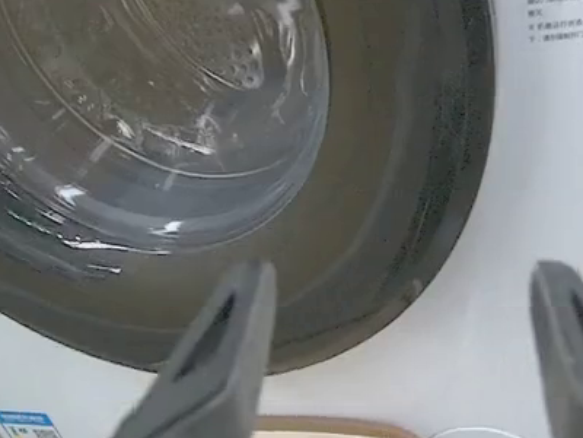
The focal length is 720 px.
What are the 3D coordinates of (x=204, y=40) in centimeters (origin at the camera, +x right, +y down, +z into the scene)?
(-5.7, -12.0, 49.4)

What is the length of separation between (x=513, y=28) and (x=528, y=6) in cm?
1.4

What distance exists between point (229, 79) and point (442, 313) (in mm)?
220

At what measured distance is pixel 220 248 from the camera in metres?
0.532

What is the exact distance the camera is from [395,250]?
17.19 inches

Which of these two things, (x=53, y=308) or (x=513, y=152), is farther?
(x=53, y=308)

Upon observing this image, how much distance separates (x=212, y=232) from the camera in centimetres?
54.4

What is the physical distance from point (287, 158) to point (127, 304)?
6.66 inches

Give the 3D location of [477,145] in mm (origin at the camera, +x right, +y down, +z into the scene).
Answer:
(99, -39, 372)

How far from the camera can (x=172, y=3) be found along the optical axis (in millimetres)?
485

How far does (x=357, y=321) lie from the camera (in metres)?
0.476

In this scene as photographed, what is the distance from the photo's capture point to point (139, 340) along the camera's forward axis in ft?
1.850

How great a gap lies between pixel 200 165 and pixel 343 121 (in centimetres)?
16.2

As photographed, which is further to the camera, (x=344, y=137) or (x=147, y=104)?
(x=147, y=104)

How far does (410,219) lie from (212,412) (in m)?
0.345

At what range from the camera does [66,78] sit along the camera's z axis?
0.551 m

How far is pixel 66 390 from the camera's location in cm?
68.1

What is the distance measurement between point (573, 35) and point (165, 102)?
29.4 centimetres

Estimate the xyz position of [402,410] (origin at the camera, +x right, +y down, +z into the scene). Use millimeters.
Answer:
(89, 153, 558)

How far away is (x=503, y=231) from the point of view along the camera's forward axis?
44.0 cm
